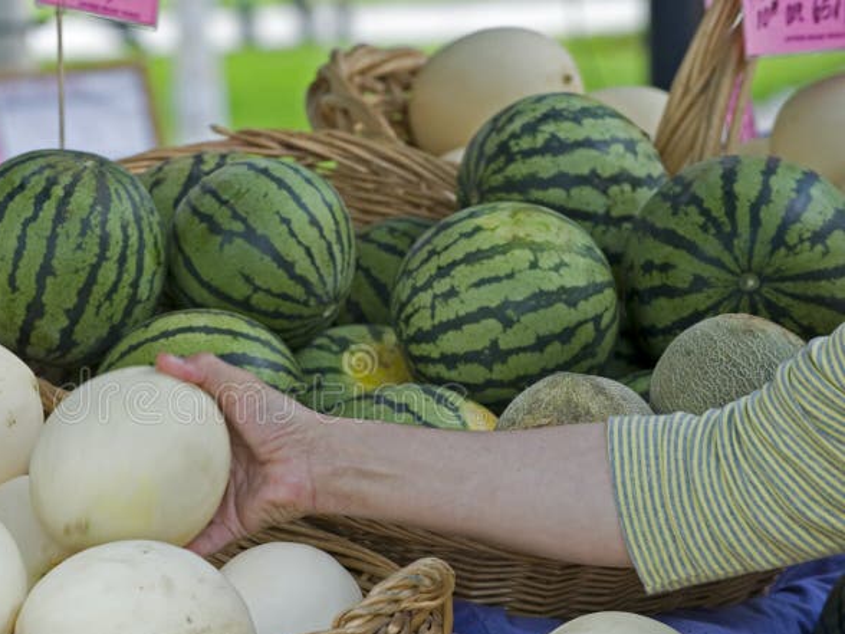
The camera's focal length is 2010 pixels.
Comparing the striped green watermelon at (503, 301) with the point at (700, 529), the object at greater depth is the striped green watermelon at (503, 301).
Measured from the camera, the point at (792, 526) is 4.7 feet away.
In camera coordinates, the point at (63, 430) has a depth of 4.8 feet.
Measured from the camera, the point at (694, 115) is 6.9 feet away.
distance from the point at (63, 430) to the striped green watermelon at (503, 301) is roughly 1.6 feet
